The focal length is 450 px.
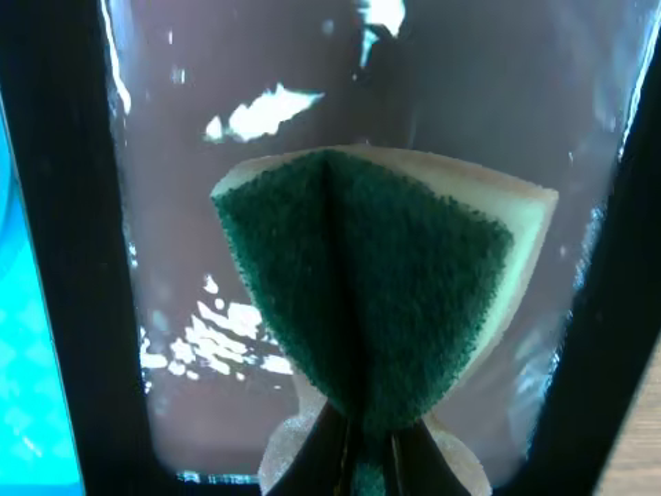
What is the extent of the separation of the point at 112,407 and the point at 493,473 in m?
0.171

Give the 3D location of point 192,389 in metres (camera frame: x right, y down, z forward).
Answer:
(-0.058, 0.060, 0.194)

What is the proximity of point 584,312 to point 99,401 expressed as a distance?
0.184 m

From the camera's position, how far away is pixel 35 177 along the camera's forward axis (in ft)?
0.410

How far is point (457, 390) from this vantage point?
0.193m

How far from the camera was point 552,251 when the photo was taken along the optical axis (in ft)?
0.543

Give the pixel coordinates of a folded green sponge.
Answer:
(372, 276)

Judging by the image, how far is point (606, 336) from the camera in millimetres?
156

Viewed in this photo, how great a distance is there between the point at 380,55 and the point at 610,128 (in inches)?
3.31

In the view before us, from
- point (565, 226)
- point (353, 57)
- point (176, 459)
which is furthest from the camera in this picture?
point (176, 459)

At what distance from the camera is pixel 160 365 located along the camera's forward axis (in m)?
0.189

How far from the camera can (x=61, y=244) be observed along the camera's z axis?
13.7 centimetres

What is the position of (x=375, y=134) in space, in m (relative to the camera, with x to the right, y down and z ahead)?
(0.016, -0.039, 0.151)

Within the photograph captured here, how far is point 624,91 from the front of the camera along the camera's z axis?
0.142 meters

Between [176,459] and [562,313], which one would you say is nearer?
[562,313]

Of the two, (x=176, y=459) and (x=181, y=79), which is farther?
(x=176, y=459)

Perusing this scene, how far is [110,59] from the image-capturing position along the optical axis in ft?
0.471

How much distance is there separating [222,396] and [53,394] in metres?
0.070
